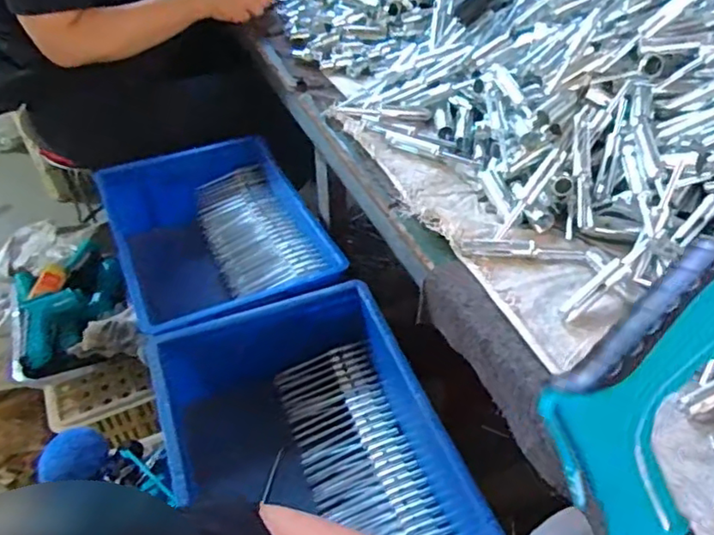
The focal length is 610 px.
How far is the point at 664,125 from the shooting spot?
679mm

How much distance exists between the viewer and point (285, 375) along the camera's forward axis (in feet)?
2.88

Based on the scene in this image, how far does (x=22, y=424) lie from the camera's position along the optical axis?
103.1 centimetres

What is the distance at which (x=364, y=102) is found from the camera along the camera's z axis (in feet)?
2.77

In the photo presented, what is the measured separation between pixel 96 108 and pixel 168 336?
0.64 meters

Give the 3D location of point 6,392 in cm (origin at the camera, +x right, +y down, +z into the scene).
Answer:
(-59.8, 21.3, 104.2)

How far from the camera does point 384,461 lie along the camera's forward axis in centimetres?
76.2

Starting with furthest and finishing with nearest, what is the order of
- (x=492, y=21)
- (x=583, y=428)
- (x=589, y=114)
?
(x=492, y=21), (x=589, y=114), (x=583, y=428)

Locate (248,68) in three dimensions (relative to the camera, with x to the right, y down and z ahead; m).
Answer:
(-0.231, -0.425, 1.300)

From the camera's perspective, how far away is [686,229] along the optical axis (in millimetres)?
594

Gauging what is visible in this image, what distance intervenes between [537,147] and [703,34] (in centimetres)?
21.9

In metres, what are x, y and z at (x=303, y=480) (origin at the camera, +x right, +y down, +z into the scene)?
(-0.068, 0.271, 0.776)

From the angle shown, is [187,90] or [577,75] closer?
[577,75]

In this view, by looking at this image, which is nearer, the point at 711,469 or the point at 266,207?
the point at 711,469

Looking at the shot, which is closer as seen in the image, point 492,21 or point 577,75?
point 577,75

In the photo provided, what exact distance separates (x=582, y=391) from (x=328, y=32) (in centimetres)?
82.0

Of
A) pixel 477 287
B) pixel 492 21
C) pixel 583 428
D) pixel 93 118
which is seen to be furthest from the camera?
pixel 93 118

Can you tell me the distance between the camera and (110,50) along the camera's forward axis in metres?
1.03

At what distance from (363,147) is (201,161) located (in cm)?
45.8

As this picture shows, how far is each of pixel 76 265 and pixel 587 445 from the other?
917mm

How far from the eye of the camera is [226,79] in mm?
1300

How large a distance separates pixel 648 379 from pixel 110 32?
1.01 metres

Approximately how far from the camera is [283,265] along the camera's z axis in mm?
927
